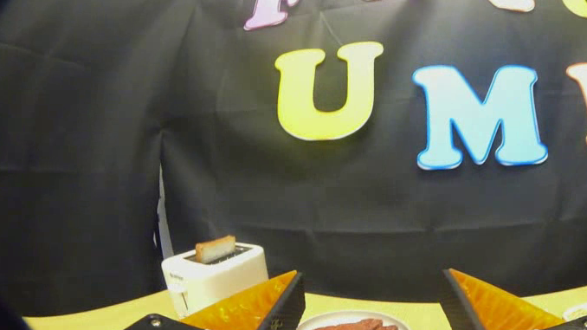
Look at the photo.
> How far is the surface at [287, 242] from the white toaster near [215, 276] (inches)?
13.6
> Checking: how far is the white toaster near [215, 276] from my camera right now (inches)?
16.9
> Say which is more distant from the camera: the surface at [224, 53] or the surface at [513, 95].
surface at [224, 53]
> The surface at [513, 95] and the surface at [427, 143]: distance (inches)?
10.5
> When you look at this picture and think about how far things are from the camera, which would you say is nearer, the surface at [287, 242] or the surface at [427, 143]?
surface at [427, 143]
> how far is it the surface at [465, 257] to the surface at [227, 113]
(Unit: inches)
32.5
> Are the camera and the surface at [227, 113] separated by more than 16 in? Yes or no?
Yes.
